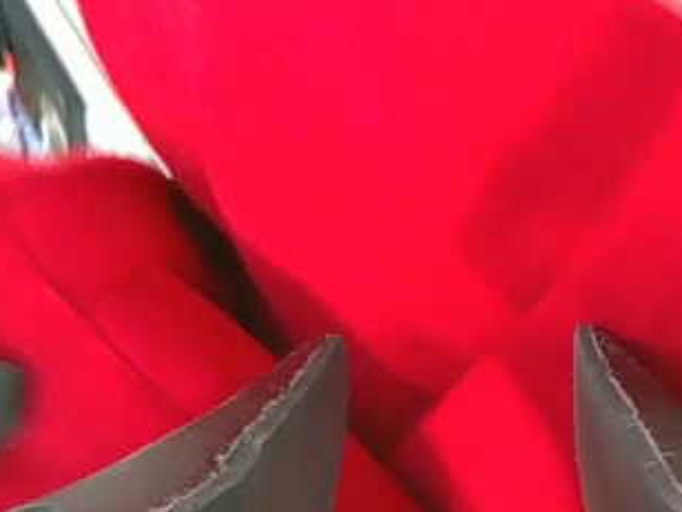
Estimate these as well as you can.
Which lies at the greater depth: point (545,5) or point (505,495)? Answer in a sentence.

Point (505,495) lies farther out.

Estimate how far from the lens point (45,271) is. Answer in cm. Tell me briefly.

About 20.8cm.

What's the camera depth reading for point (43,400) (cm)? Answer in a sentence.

I'd estimate 20.1cm.

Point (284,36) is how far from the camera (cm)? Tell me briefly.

About 17.6cm from the camera.

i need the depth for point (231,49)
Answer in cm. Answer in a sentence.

The camera is 18.7cm from point (231,49).

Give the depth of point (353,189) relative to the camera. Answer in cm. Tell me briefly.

Estimated at 17.8cm.

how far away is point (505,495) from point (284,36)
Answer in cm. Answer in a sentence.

They're about 9.9cm apart.

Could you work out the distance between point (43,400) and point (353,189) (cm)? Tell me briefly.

Close to 8.3cm.

